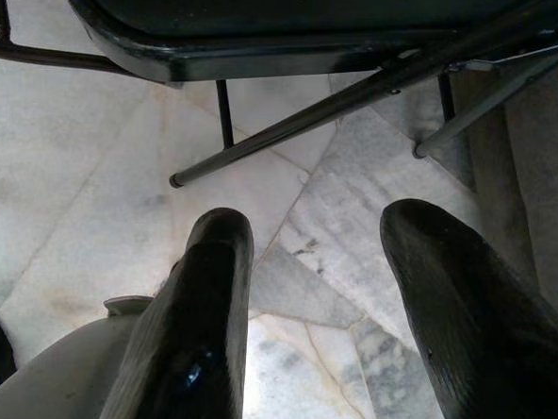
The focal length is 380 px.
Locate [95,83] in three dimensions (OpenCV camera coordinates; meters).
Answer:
(-0.310, -0.213, 0.636)

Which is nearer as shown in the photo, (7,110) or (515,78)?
(515,78)

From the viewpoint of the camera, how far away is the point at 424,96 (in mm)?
694

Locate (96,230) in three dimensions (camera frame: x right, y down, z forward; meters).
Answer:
(-0.302, 0.036, 0.626)

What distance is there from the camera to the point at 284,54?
0.258 m

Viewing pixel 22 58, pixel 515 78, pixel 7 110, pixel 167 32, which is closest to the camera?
pixel 167 32

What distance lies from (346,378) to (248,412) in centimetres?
17.7

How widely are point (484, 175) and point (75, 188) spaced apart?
2.153 feet

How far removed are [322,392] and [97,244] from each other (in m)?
0.456

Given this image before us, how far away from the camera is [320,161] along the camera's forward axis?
67.3cm

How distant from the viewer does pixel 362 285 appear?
672 mm

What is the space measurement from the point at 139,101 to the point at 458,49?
1.751 feet

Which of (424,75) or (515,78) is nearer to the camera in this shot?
(424,75)

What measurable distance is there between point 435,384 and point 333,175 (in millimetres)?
607

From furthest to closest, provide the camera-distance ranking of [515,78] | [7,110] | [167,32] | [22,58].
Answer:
[7,110] > [22,58] > [515,78] > [167,32]

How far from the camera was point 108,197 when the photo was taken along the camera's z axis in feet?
2.069

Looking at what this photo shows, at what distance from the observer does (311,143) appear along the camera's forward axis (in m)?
0.673

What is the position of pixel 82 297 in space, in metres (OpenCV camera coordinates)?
(-0.322, 0.145, 0.619)

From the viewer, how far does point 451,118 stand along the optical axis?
20.36 inches

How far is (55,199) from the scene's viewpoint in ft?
2.042

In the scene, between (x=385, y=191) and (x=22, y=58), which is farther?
(x=385, y=191)

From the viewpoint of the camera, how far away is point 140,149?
0.639m

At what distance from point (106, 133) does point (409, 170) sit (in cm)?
53.2
